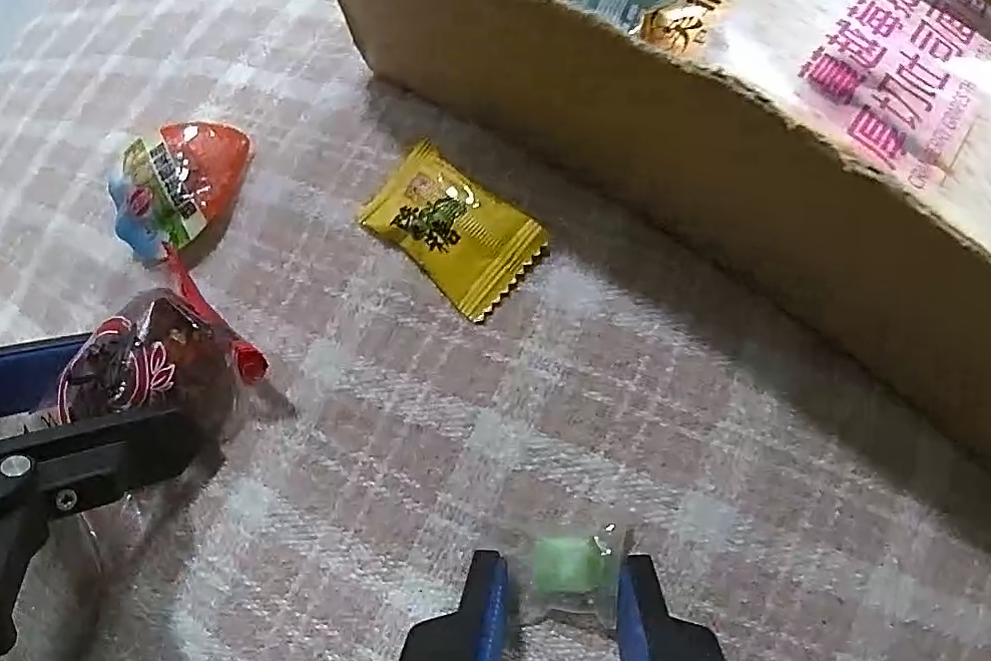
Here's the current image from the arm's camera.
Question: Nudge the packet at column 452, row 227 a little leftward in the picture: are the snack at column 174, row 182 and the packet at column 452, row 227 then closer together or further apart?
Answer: closer together

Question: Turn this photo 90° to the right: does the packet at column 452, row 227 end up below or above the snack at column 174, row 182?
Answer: below

